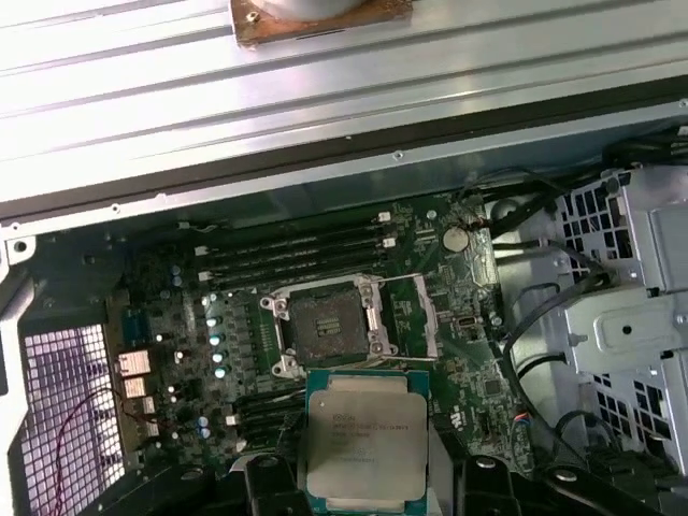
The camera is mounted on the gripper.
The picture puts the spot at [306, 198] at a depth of 28.9 cm.
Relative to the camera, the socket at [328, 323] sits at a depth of 34.6 cm.
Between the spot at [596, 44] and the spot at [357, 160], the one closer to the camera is the spot at [357, 160].
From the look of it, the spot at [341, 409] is 15.4 cm from the camera.
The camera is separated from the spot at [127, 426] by 31.9 cm.
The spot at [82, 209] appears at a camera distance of 20.4 cm.
